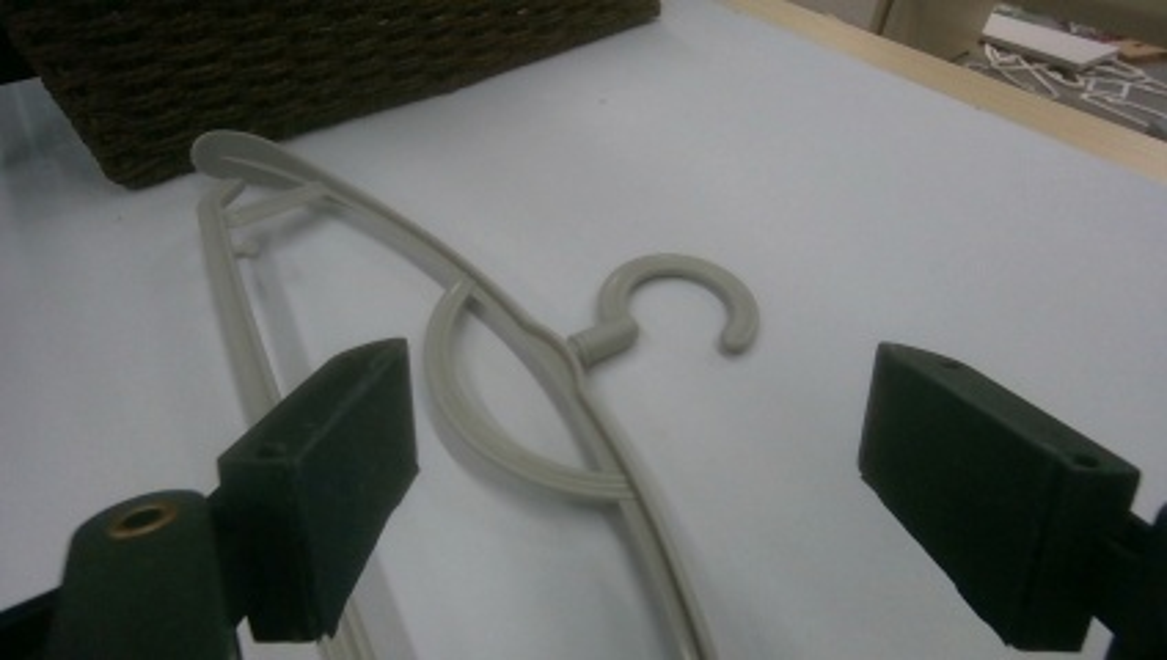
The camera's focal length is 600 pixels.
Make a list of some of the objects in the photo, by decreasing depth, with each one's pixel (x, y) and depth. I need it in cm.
- gray plastic hanger: [262, 180], 31.3 cm
- dark brown wicker basket: [141, 81], 29.0 cm

